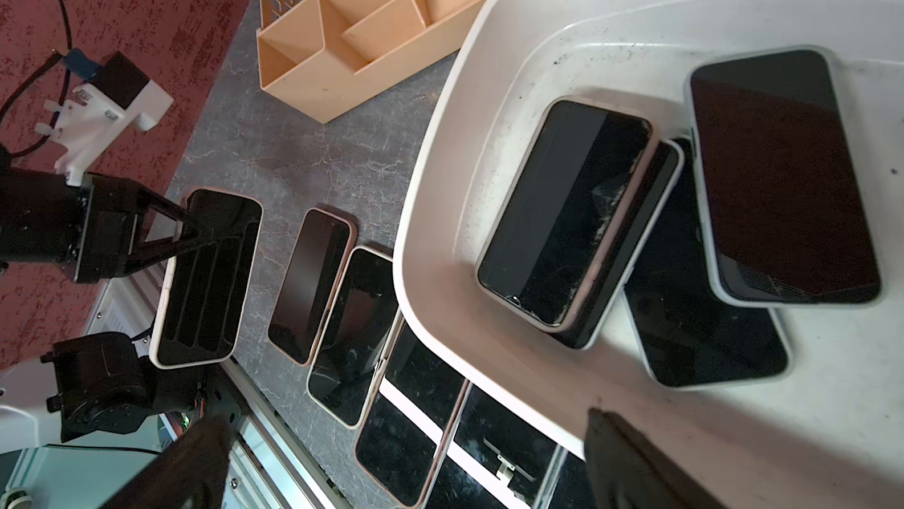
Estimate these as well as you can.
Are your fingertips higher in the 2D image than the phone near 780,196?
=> no
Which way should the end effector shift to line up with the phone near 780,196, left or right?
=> right
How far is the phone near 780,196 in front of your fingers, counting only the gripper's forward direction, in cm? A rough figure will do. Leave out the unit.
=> 15
